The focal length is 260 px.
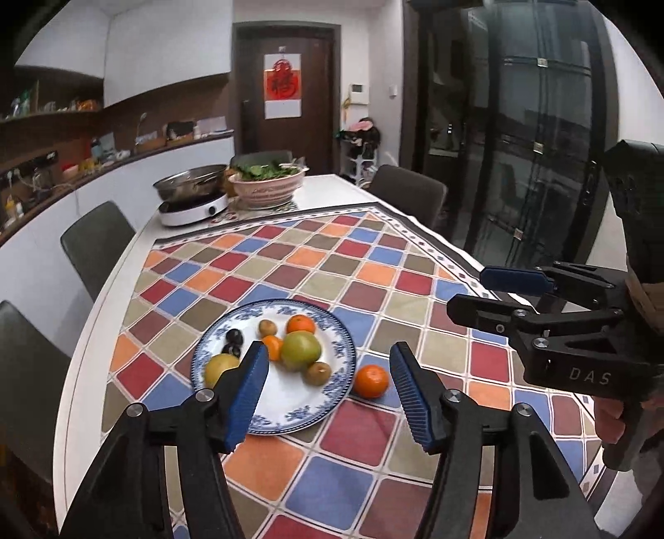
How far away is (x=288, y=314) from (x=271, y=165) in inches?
26.82

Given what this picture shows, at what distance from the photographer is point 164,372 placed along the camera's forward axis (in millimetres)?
286

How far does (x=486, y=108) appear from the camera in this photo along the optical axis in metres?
1.013

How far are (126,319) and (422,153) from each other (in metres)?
2.091

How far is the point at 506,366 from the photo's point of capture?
29.3 cm

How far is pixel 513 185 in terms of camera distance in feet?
3.451

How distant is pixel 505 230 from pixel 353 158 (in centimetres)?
141.4

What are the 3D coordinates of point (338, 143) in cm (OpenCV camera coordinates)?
(8.3, -129.0, 212.6)

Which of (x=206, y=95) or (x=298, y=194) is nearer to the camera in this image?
(x=298, y=194)

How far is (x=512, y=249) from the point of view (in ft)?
3.820

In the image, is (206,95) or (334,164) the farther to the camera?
(334,164)

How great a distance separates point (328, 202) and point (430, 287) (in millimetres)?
508

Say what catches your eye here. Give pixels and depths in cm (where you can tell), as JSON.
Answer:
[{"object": "green apple", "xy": [301, 350], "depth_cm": 28.2}, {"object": "yellow fruit", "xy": [220, 369]}, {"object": "blue-and-white plate", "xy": [345, 332], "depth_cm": 34.1}, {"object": "checkered tablecloth", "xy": [291, 257], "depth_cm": 53.0}]

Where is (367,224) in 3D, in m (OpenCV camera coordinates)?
(0.105, -0.157, 0.680)

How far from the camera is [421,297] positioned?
16.69 inches

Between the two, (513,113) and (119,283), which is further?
(513,113)

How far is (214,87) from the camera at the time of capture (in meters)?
1.438

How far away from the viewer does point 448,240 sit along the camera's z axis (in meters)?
1.707
